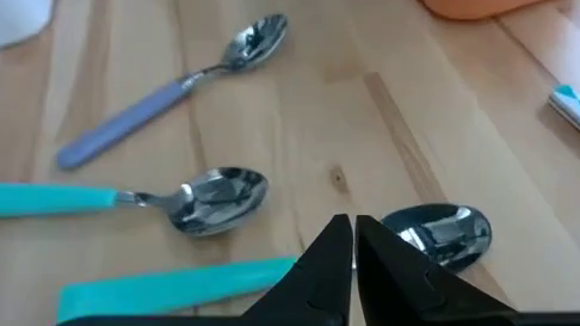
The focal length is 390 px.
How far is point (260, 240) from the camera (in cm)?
19.2
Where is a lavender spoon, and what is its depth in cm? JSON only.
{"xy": [146, 111], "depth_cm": 23.9}
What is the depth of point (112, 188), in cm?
21.7
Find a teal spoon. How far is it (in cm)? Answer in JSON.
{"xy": [122, 196], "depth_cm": 21.0}
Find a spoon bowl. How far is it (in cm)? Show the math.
Pixel: (438, 231)
Endpoints: (415, 207), (482, 254)
Apparent span = √((482 − 415)² + (254 − 207)²) = 82 px
Physical span ≈ 3.6 cm
Depth = focal length × physical span / apparent span = 390 × 3.6 / 82 = 17.1 cm
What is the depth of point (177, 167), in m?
0.222
